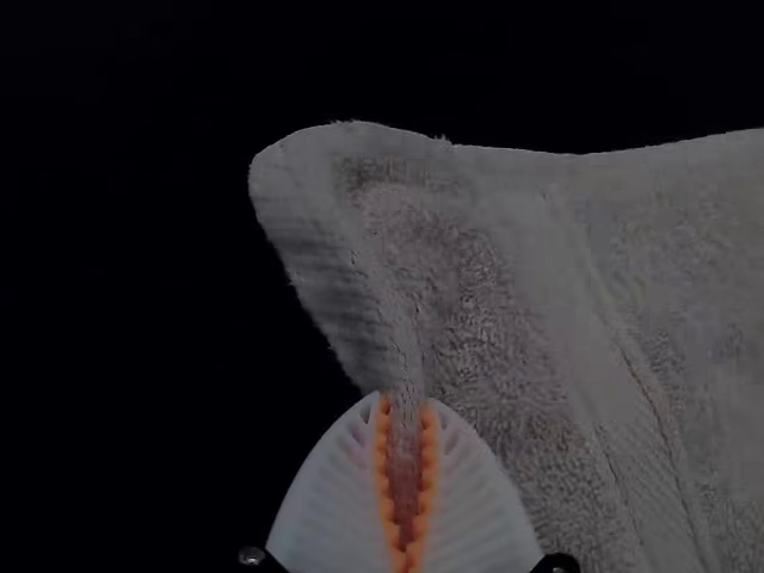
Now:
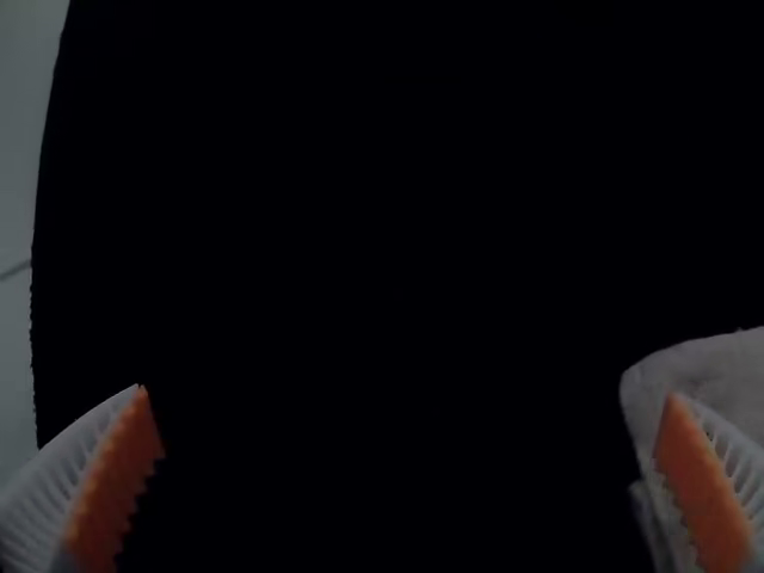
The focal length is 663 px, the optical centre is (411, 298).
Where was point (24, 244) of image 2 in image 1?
out of view
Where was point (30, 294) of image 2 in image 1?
out of view
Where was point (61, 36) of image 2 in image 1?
out of view
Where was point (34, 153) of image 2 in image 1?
out of view
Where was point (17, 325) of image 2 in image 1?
out of view
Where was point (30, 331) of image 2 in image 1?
out of view
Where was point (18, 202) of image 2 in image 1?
out of view
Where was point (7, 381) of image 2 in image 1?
out of view
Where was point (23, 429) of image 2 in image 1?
out of view
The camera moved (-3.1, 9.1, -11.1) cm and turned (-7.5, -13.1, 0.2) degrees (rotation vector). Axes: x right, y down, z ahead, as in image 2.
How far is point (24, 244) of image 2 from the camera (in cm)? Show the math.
In image 1: out of view, so can't triangulate
Estimated depth: about 29.6 cm
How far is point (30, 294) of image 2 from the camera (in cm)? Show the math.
In image 1: out of view, so can't triangulate
Estimated depth: about 28.4 cm
